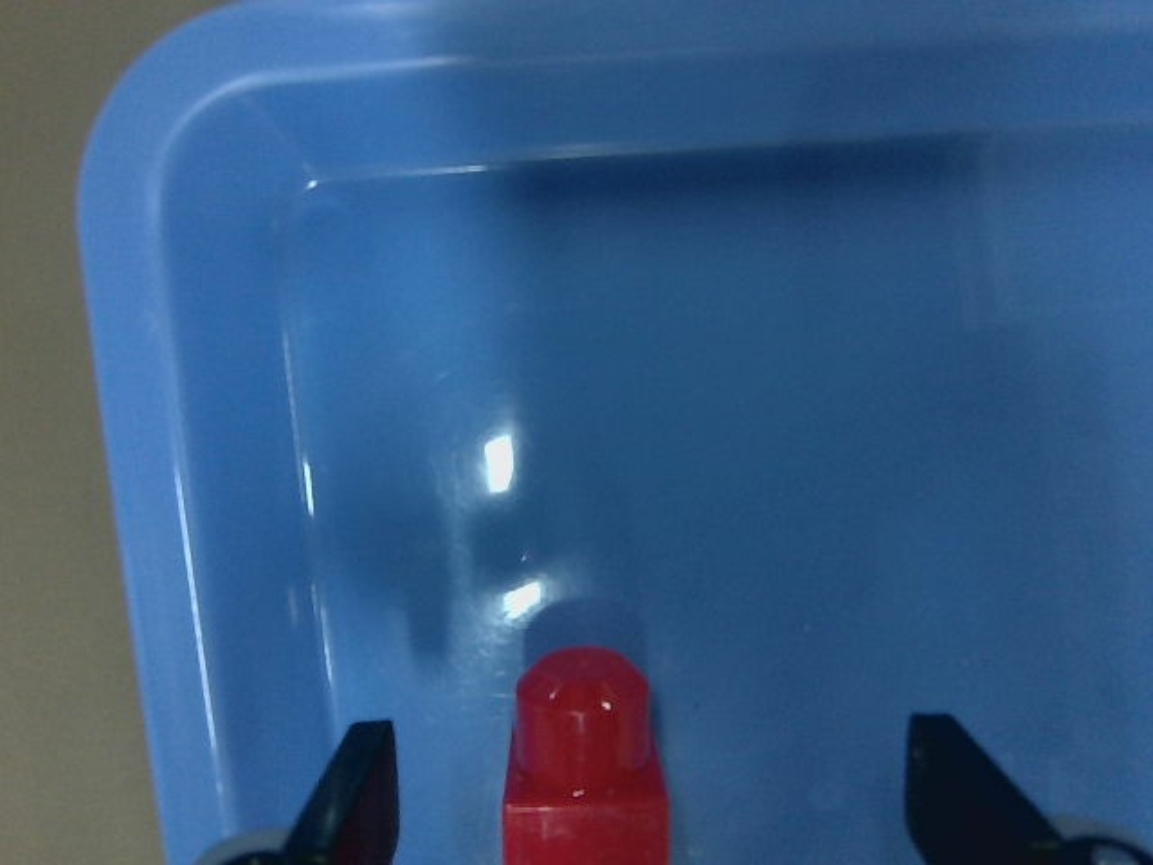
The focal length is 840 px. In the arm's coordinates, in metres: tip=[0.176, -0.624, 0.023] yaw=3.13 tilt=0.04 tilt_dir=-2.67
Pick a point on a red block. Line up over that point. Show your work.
Red block: pixel (586, 801)
Spot straight below the gripper: (646, 735)
Offset right in the picture ≈ -0.012 m
Offset up in the picture ≈ -0.009 m
Picture right, in the arm's axes = (cos(yaw), sin(yaw)) = (cos(3.13), sin(3.13)) = (-1.000, 0.012)
Picture up, in the arm's axes = (-sin(yaw), cos(yaw)) = (-0.012, -1.000)
Move = offset right * picture right + offset up * picture up = -0.012 * (-1.000, 0.012) + (-0.009) * (-0.012, -1.000) = (0.012, 0.009) m
Goal = tip + move = (0.176, -0.624) + (0.012, 0.009) = (0.188, -0.615) m
Length of the move = sqrt(0.012^2 + 0.009^2) = 0.015 m
Lined up before the move (within 0.02 m)? 0.015 < 0.02, so yes
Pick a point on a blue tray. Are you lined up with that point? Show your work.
Blue tray: pixel (707, 341)
Spot straight below the gripper: (646, 735)
Offset right in the picture ≈ 0.016 m
Offset up in the picture ≈ 0.075 m
Picture right, in the arm's axes = (cos(yaw), sin(yaw)) = (cos(3.13), sin(3.13)) = (-1.000, 0.012)
Picture up, in the arm's axes = (-sin(yaw), cos(yaw)) = (-0.012, -1.000)
Move = offset right * picture right + offset up * picture up = 0.016 * (-1.000, 0.012) + 0.075 * (-0.012, -1.000) = (-0.017, -0.075) m
Goal = tip + move = (0.176, -0.624) + (-0.017, -0.075) = (0.159, -0.699) m
Length of the move = sqrt((-0.017)^2 + (-0.075)^2) = 0.077 m
Lined up (within 0.02 m)? 0.077 >= 0.02, so no
